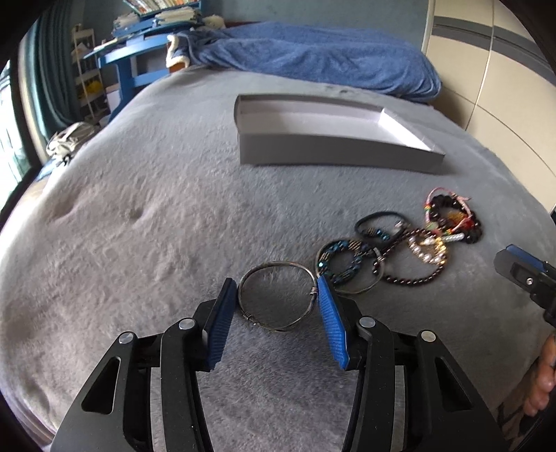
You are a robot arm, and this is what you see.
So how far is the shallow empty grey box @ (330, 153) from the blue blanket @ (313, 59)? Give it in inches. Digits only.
34.4
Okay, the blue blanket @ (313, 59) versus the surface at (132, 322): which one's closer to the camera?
surface at (132, 322)
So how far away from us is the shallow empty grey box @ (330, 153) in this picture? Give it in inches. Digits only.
8.4
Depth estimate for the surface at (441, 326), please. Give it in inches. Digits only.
4.2
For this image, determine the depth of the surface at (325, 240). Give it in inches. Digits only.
6.2
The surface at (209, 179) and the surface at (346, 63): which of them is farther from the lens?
surface at (346, 63)
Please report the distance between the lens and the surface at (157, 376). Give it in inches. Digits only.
3.3
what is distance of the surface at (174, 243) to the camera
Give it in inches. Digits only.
5.7
